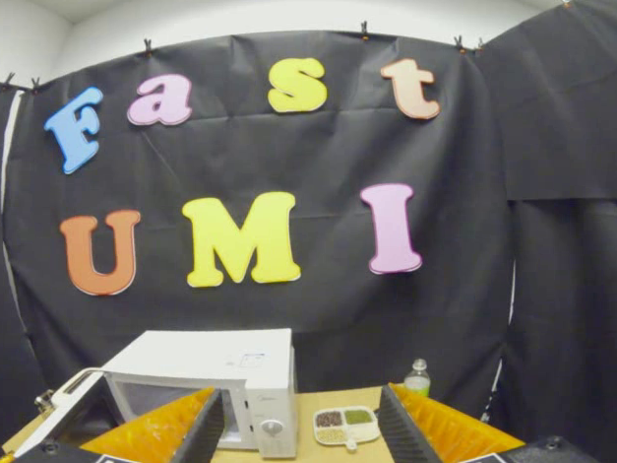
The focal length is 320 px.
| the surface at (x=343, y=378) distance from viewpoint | 0.93 meters |
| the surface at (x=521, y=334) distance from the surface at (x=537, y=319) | 0.10 meters |
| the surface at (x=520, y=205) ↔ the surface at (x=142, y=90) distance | 1.36 meters |
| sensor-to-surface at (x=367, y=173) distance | 0.96 meters |
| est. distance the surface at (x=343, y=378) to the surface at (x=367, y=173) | 0.75 meters |
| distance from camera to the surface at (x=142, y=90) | 0.90 meters |
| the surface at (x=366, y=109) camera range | 0.95 meters |
